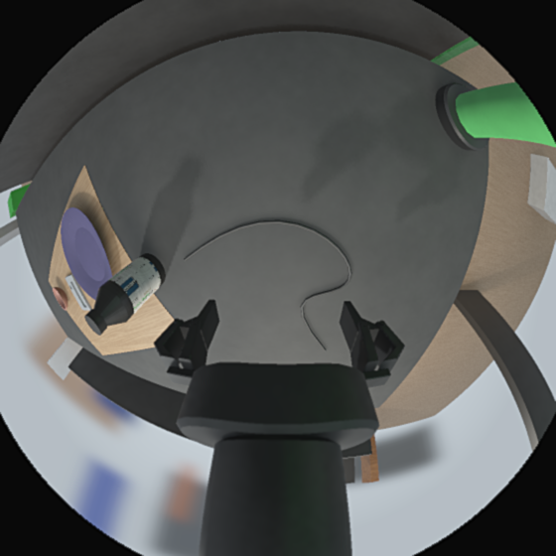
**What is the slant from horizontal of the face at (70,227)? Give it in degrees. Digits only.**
22

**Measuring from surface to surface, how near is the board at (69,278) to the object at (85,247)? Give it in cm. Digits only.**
5.3

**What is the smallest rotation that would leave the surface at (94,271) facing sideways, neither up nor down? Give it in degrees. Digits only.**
90

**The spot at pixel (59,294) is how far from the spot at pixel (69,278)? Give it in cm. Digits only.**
14.5

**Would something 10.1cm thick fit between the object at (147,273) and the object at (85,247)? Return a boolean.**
False

